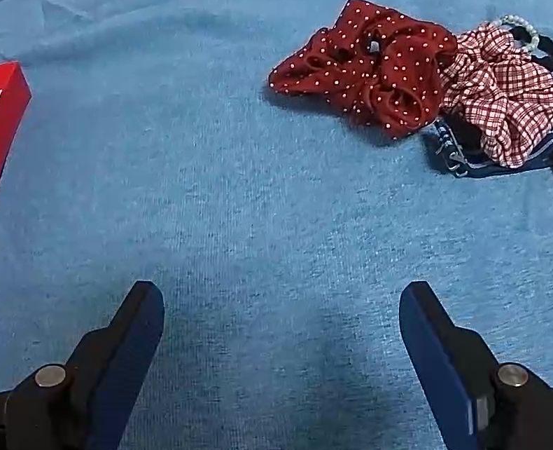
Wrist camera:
Q: Looking from the camera, how much further away is the blue cloth near 231,155 than the spot at pixel 34,331? Roughly is fine.
A: 51 mm
Q: camera to the spot at pixel 408,167 distance pls
Roughly is fine.
A: 208 mm
Q: Compute the depth of the spot at pixel 90,50 in camera coordinates. Roughly is fine.
A: 280 mm
Q: Identify whichever of the spot at pixel 246,79 and the spot at pixel 183,379 lies farther from the camera.
A: the spot at pixel 246,79
Q: Is distance camera to the spot at pixel 182,416 smaller than 300 mm?
A: yes
Q: How far off is the blue cloth near 231,155 from the spot at pixel 183,379? Roughly is fine.
A: 115 mm
Q: Say the depth of the spot at pixel 551,27. Roughly is fine.
A: 274 mm
